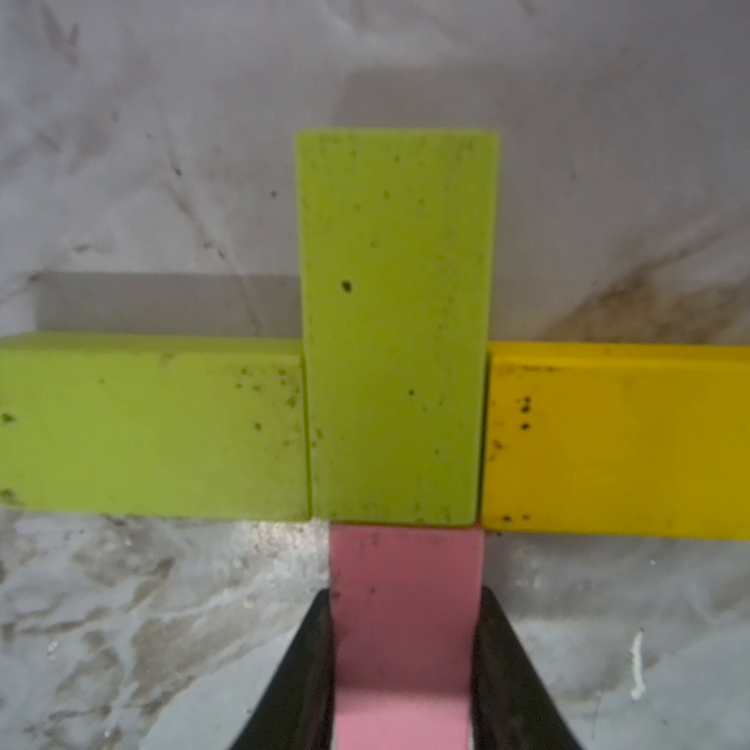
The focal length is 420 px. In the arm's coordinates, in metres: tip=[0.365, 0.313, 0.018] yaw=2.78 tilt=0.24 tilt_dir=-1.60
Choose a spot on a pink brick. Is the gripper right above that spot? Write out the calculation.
Pink brick: at (403, 649)
Where the gripper would land: (408, 611)
Gap right in the picture ≈ 0.000 m
Gap up in the picture ≈ 0.004 m
Picture right, in the arm's axes = (cos(yaw), sin(yaw)) = (cos(2.78), sin(2.78)) = (-0.935, 0.354)
Picture up, in the arm's axes = (-sin(yaw), cos(yaw)) = (-0.354, -0.935)
Move = gap right * picture right + gap up * picture up = 0.000 * (-0.935, 0.354) + 0.004 * (-0.354, -0.935) = (-0.001, -0.004) m
Target = tip + move = (0.365, 0.313) + (-0.001, -0.004) = (0.364, 0.309) m
Length of the move = sqrt((-0.001)^2 + (-0.004)^2) = 0.004 m
Lined up (within 0.02 m)? 0.004 < 0.02, so yes
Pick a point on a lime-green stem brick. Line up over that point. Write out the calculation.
Lime-green stem brick: at (395, 324)
Where the gripper would land: (408, 611)
Gap right in the picture ≈ -0.002 m
Gap up in the picture ≈ 0.064 m
Picture right, in the arm's axes = (cos(yaw), sin(yaw)) = (cos(2.78), sin(2.78)) = (-0.935, 0.354)
Picture up, in the arm's axes = (-sin(yaw), cos(yaw)) = (-0.354, -0.935)
Move = gap right * picture right + gap up * picture up = -0.002 * (-0.935, 0.354) + 0.064 * (-0.354, -0.935) = (-0.021, -0.061) m
Target = tip + move = (0.365, 0.313) + (-0.021, -0.061) = (0.344, 0.252) m
Length of the move = sqrt((-0.021)^2 + (-0.061)^2) = 0.065 m
Already lined up (within 0.02 m)? 0.065 >= 0.02, so no
